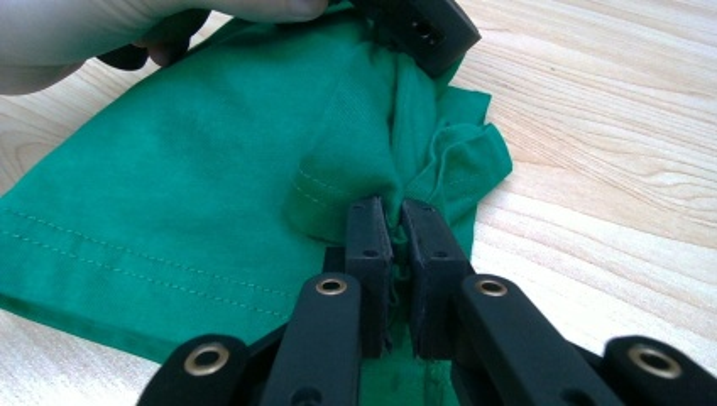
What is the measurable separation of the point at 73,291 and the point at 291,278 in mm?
71

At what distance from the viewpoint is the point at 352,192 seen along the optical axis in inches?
4.15

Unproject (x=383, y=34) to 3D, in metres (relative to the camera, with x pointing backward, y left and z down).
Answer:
(-0.139, -0.010, -0.064)

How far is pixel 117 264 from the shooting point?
0.116 m

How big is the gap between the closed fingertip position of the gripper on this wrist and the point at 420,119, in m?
0.054

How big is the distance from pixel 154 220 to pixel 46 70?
0.067 m

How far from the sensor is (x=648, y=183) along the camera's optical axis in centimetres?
16.3

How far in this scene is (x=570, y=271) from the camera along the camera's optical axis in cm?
13.9

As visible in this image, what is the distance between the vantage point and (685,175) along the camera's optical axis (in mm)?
165

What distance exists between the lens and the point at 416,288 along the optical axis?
0.082m

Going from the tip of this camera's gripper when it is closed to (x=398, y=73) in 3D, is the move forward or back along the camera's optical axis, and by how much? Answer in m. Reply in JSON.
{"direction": "forward", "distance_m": 0.029}

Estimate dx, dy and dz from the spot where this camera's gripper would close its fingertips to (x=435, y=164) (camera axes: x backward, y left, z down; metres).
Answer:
(-0.026, -0.020, -0.023)

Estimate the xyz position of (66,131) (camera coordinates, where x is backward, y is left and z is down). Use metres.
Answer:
(-0.177, 0.141, -0.036)

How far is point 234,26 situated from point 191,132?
0.052 metres

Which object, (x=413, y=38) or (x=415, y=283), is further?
(x=413, y=38)

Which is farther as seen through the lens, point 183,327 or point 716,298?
point 716,298

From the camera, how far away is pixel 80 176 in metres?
0.121

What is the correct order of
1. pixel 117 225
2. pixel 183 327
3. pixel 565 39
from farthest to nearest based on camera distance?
pixel 565 39 → pixel 117 225 → pixel 183 327

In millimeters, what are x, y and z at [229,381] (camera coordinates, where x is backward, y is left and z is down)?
(-51, 18, 25)

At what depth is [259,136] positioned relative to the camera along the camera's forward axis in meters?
0.108

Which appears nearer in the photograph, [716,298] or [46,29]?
[46,29]

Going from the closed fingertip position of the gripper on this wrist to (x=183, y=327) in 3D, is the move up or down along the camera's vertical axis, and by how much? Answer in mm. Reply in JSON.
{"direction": "down", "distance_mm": 24}

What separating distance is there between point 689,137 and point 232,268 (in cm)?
21.7

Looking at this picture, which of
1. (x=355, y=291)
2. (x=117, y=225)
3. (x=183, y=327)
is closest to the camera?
(x=355, y=291)

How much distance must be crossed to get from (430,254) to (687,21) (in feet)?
0.935

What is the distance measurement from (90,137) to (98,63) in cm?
11.6

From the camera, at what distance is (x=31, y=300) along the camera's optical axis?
111 mm
